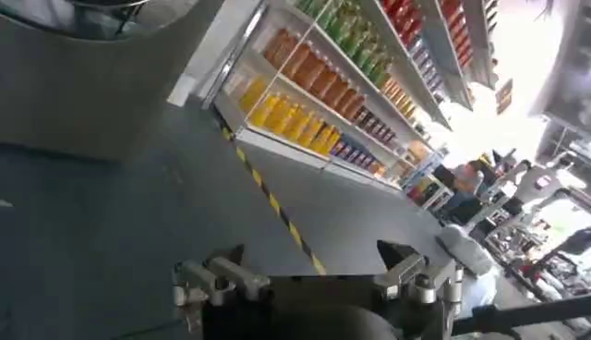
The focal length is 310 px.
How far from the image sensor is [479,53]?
2.738 m

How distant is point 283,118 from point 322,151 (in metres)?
0.568

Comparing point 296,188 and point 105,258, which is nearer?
point 105,258

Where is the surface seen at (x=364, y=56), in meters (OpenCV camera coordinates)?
(0.412, -0.752, 1.929)

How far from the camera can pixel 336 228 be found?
174.0cm

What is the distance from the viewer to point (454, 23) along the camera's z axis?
214.0cm

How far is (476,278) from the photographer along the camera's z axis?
134.36 inches

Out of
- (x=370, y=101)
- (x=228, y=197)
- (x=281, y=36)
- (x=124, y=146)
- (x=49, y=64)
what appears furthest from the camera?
(x=370, y=101)

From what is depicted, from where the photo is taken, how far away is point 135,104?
776 mm

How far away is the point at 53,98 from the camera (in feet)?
2.182

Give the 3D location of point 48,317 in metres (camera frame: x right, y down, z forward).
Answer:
(-0.421, 0.237, 0.508)

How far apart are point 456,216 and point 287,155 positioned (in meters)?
4.429

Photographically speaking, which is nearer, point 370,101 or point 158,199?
point 158,199

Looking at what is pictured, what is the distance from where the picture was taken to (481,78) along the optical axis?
318.8 centimetres

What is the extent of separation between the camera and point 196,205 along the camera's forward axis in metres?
1.032

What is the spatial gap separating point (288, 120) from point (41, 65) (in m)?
1.415

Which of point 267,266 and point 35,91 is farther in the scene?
point 267,266

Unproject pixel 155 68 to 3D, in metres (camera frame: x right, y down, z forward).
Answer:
(-0.349, -0.260, 0.739)

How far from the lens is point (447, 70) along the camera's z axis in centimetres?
277.8

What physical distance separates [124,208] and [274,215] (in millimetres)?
665

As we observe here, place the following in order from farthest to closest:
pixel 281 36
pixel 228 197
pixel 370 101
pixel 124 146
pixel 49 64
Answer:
1. pixel 370 101
2. pixel 281 36
3. pixel 228 197
4. pixel 124 146
5. pixel 49 64

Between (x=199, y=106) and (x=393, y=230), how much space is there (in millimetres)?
1843

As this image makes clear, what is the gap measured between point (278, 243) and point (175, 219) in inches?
16.70
